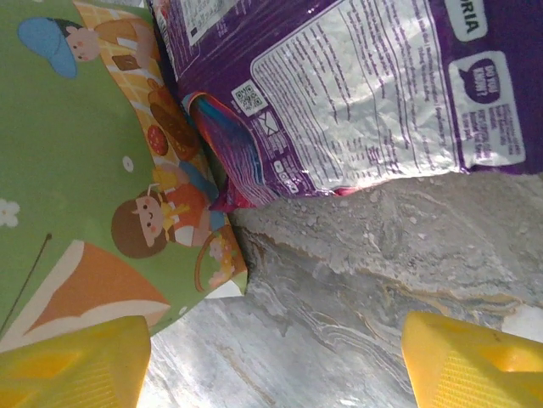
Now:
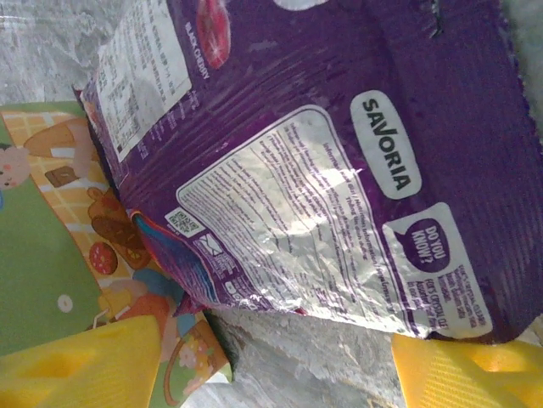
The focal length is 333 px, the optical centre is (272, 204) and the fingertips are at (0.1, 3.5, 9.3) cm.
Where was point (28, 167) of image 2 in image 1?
[98, 47]
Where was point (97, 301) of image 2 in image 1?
[152, 173]
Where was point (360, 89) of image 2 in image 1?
out of view
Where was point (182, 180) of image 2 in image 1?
[261, 49]
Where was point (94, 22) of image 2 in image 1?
out of view
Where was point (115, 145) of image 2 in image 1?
[189, 29]
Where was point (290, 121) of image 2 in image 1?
out of view
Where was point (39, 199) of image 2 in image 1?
[107, 76]
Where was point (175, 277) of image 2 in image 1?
[225, 159]
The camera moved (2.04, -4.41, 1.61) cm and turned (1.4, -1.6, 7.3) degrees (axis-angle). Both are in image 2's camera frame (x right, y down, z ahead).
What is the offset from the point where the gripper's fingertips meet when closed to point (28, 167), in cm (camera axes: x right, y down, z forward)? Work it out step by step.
In image 1: (98, 47)
Lens distortion: small
Corrected for the turn = (98, 47) rotated by (-1.4, 1.6, -7.3) degrees = (94, 81)
Parallax in y = 81 − 167 = -86 px
Pixels from centre = 81 − 204 = -123 px
Depth = (focal length × move down − pixels from centre × move ahead) ÷ parallax = (333 × (-4.41) − (-123) × 1.61) ÷ (-86) = (-1468.53 − (-198.03)) ÷ (-86) = -1270.5 ÷ (-86) = 14.8 cm
Right of the camera ≈ -11.0 cm
Down from the camera ≈ -1.7 cm
Offset = (right, down, depth) − fingertips = (-11.0, -1.7, 14.8) − (0.1, 3.5, 9.3) = (-11.1, -5.2, 5.5) cm
Between the fingers? no
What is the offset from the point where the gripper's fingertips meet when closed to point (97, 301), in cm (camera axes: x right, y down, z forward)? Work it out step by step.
In image 1: (152, 173)
Lens distortion: small
Corrected for the turn = (152, 173) rotated by (-1.4, 1.6, -7.3) degrees = (160, 196)
Parallax in y = 196 − 301 = -105 px
Pixels from centre = 196 − 204 = -8 px
Depth = (focal length × move down − pixels from centre × move ahead) ÷ parallax = (333 × (-4.41) − (-8) × 1.61) ÷ (-105) = (-1468.53 − (-12.88)) ÷ (-105) = -1455.65 ÷ (-105) = 13.9 cm
Right of the camera = (x − centre x) × depth ÷ focal length = (97 − 272) × 13.9 ÷ 333 = -7.3 cm
Down from the camera = (y − centre y) × depth ÷ focal length = (301 − 204) × 13.9 ÷ 333 = 4.0 cm
Offset = (right, down, depth) − fingertips = (-7.3, 4.0, 13.9) − (0.1, 3.5, 9.3) = (-7.4, 0.5, 4.6) cm
Between the fingers? no
